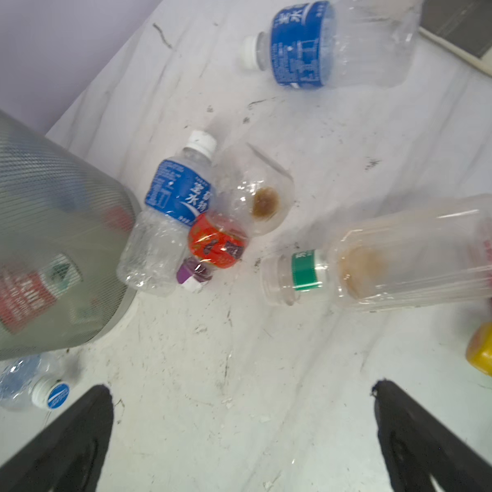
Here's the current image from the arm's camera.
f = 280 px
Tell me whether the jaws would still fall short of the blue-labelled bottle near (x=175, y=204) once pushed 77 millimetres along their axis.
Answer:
yes
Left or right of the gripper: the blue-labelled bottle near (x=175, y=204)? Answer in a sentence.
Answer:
With the gripper as reference, the blue-labelled bottle near (x=175, y=204) sits to the left.
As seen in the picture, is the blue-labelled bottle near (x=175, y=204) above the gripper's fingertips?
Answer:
Yes.
